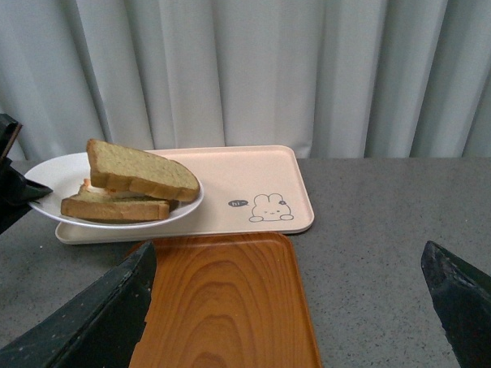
What is the projected distance from the fingertips to the plate located at (58, 177) along the approach direction? A rough figure will do.
Answer: 12 inches
How far do the fingertips need to slide left or right to match up with the plate located at (58, 177)? A rough figure will do.
Answer: 11 inches left
